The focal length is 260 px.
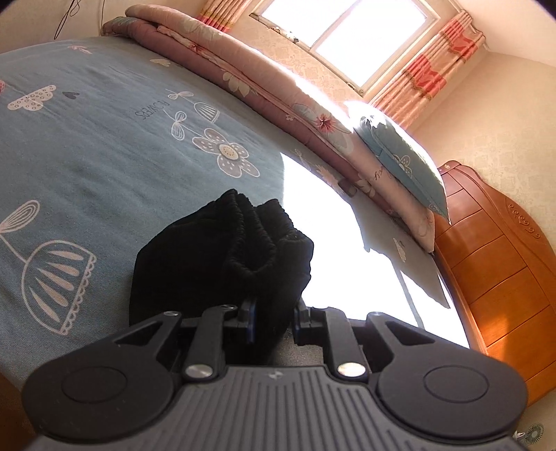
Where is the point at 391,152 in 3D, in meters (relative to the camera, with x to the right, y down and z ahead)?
(0.498, -0.356, 0.997)

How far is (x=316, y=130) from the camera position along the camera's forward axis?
987 millimetres

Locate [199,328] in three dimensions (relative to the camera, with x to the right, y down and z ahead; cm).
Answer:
(-2.6, 3.2, 8.2)

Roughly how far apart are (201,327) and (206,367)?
2.2 centimetres

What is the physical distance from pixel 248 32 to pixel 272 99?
5.505 ft

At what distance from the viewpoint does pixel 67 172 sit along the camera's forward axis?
0.869 ft

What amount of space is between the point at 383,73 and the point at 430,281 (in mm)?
2158

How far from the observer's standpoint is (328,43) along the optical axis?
2.01 metres

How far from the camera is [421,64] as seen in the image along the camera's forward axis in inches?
70.84

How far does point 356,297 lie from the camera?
20.41 inches

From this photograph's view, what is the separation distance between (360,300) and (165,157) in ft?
1.57

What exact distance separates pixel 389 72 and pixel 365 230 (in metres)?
2.15

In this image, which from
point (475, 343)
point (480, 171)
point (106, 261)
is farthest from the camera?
point (480, 171)

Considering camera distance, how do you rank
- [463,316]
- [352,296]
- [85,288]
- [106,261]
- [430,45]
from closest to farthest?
[85,288] → [106,261] → [352,296] → [463,316] → [430,45]

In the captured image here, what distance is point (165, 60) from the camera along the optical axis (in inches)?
30.09

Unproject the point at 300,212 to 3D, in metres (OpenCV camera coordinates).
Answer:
(0.059, -0.051, 0.601)

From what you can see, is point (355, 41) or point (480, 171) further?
point (355, 41)

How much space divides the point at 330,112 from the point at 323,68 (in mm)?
1609

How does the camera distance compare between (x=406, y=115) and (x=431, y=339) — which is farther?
(x=406, y=115)

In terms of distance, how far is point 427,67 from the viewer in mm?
1826

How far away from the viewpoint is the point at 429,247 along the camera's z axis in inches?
48.77

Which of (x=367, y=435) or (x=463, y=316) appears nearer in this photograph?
(x=367, y=435)

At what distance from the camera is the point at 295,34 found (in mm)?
1978
